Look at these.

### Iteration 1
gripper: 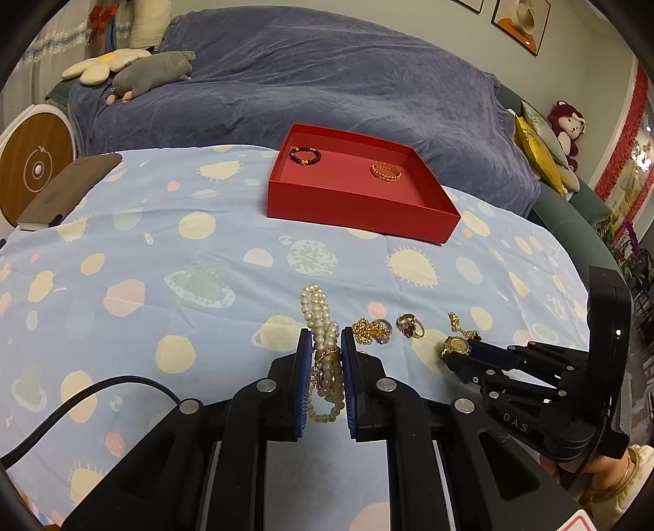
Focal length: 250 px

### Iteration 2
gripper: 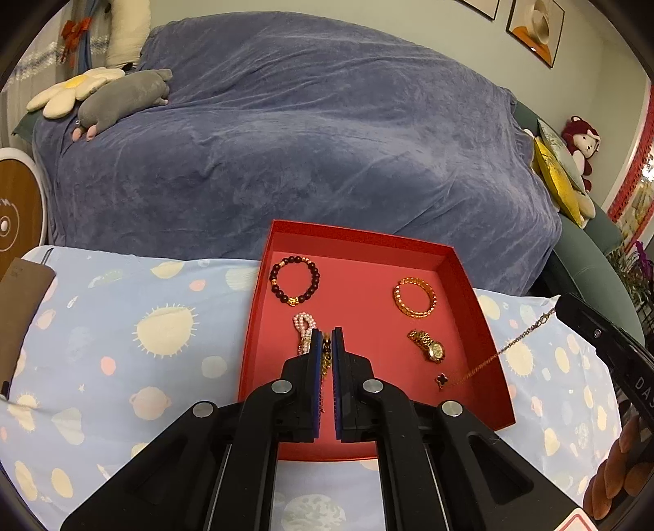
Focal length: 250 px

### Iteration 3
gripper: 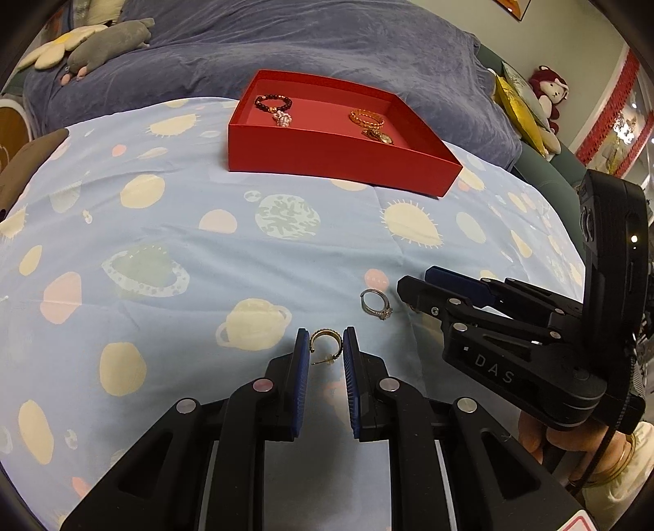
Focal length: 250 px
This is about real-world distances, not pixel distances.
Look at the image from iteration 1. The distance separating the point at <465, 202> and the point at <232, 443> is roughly 22in.
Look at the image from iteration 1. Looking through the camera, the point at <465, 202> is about 18in away.
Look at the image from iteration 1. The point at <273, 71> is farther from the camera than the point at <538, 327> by 24in.
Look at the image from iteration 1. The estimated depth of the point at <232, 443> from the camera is 2in.
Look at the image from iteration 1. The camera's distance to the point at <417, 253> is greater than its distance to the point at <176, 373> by 6in.
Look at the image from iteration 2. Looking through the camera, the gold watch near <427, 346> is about 10in away.
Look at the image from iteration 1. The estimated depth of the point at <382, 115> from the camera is 31in.
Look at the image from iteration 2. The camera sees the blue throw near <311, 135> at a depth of 25in.
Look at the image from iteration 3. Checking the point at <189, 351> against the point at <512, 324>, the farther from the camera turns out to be the point at <189, 351>.
